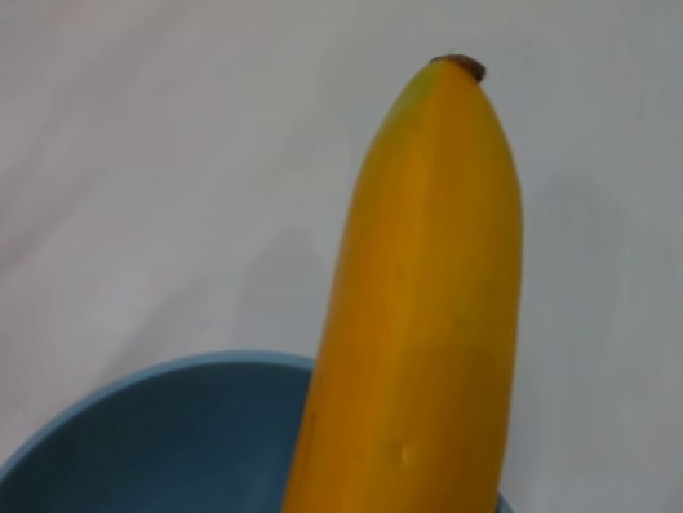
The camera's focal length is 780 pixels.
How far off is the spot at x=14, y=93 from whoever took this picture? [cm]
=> About 38.8 cm.
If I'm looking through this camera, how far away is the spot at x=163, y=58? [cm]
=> I'd estimate 39.0 cm.
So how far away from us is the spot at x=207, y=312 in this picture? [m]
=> About 0.318 m.
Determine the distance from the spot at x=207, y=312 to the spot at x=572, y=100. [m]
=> I'd say 0.184 m.
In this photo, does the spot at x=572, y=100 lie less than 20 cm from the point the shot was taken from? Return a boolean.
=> False
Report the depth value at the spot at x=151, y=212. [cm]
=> That's 34.7 cm.
